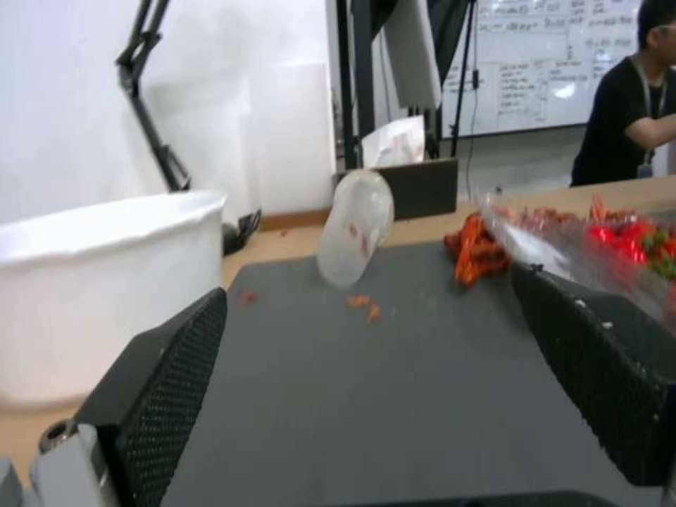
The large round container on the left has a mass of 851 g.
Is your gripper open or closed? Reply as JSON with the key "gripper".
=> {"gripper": "open"}
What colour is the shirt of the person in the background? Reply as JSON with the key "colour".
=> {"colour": "black"}
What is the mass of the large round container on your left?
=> The large round container on the left has a mass of 851 g.
Out of pixel column 493, row 86 and the large white bowl at column 105, row 282, which is closer in?
=> The large white bowl at column 105, row 282 is closest.
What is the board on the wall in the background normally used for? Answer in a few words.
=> Writing notes with markers
How much is the distance from pixel column 592, row 339 to the large white bowl at column 105, row 282? (Unit: cm)
=> About 28.8 cm, straight-line.
